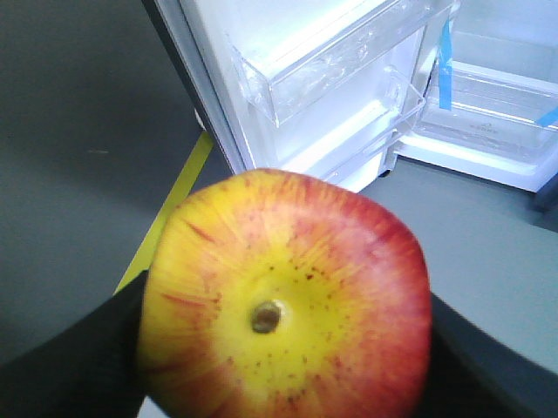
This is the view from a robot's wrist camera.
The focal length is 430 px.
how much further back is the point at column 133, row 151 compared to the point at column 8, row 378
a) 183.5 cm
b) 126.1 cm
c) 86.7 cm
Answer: b
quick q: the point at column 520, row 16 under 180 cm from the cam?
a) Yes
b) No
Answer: a
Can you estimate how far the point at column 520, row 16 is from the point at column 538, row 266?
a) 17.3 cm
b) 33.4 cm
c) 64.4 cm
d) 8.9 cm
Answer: c
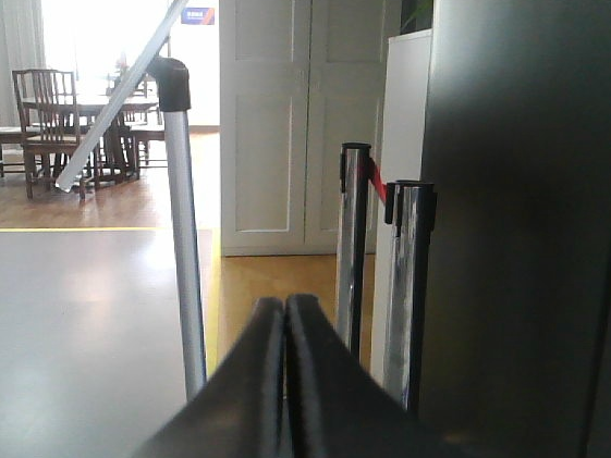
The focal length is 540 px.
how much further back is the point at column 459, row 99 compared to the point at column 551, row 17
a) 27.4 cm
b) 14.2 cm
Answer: a
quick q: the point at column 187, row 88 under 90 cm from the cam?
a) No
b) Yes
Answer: b
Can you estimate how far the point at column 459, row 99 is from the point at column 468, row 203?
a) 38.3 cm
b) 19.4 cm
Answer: b
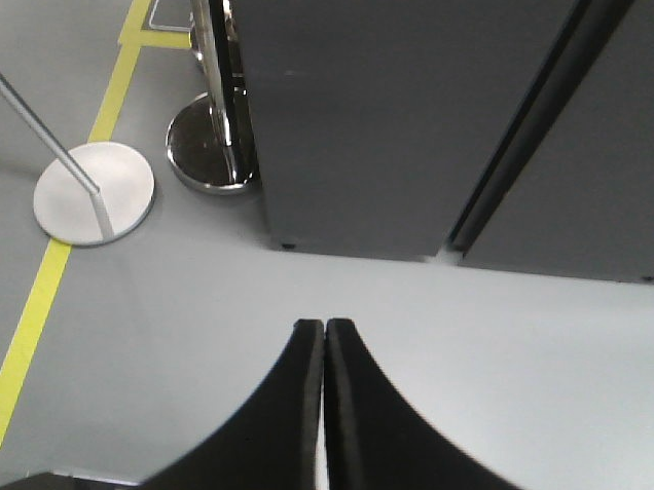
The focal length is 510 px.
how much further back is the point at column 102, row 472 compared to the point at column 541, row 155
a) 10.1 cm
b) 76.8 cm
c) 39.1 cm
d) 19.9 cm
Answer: d
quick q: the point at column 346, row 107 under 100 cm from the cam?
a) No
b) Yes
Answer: b
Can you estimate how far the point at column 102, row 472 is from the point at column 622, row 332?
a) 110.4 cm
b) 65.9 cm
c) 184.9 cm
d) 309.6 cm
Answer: a
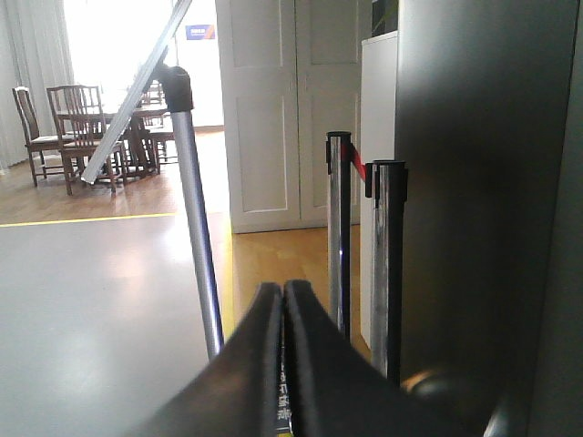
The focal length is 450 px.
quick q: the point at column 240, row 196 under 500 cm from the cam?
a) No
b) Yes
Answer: b
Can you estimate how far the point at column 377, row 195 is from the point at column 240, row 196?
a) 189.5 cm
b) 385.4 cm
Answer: a
